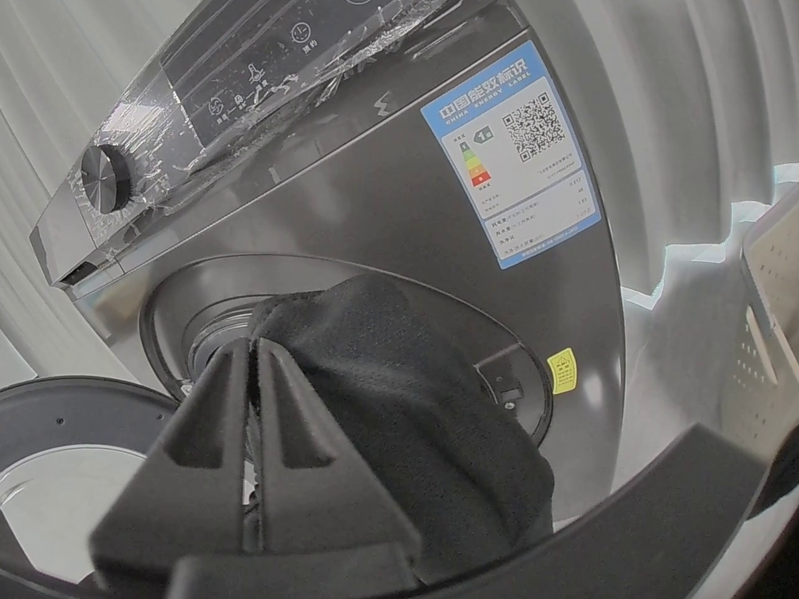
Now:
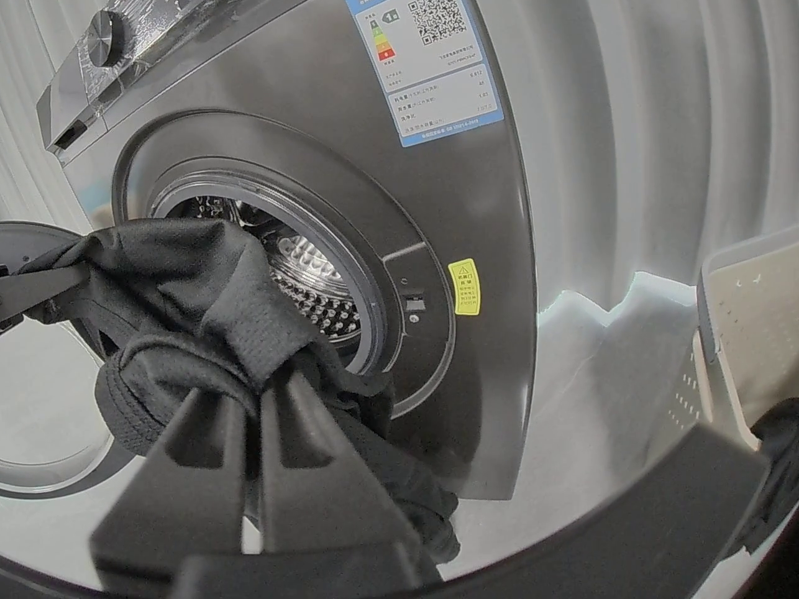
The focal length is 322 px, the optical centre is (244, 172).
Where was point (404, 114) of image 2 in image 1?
[503, 237]
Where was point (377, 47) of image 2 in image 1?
[470, 172]
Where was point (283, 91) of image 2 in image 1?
[355, 230]
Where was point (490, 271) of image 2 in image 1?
[587, 353]
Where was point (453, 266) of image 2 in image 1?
[551, 358]
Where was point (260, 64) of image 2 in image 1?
[322, 204]
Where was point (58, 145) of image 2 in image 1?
[63, 282]
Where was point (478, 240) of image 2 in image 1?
[575, 331]
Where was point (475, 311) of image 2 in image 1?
[572, 387]
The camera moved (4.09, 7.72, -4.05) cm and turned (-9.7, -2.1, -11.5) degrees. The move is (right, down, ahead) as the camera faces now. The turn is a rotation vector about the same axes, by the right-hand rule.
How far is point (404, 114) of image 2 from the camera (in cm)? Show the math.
Match in image 1: (503, 237)
Lens distortion: too large to triangulate
Depth ≈ 19.2 cm
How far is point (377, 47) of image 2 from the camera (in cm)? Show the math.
Match in image 1: (470, 172)
Lens distortion: too large to triangulate
Depth ≈ 18.5 cm
